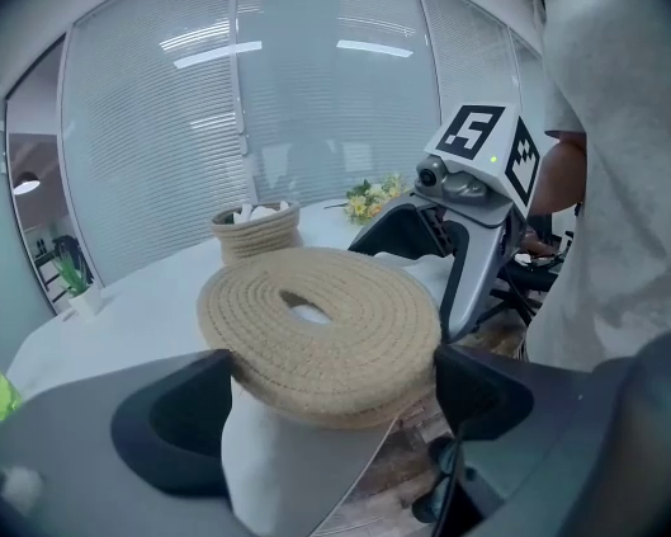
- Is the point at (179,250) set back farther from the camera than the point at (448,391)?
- yes
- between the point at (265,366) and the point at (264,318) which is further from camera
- the point at (264,318)
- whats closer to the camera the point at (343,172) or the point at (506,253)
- the point at (506,253)
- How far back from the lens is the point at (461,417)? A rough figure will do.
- ~8 cm
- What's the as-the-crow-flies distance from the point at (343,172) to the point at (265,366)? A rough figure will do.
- ~95 cm
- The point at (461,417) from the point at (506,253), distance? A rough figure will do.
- ~13 cm
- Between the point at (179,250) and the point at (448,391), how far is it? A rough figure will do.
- ~114 cm
